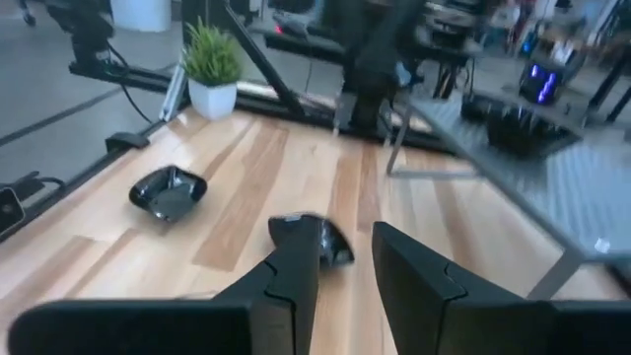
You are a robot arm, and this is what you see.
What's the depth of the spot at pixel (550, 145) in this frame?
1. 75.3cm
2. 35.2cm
2.
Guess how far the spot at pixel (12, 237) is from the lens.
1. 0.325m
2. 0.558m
1.
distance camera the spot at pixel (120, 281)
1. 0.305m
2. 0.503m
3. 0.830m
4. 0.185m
1.
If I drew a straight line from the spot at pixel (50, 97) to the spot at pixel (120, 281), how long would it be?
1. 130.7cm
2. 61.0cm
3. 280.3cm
3.
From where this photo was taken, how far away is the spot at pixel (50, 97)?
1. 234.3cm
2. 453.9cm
1.
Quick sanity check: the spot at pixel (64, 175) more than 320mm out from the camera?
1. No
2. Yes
2.
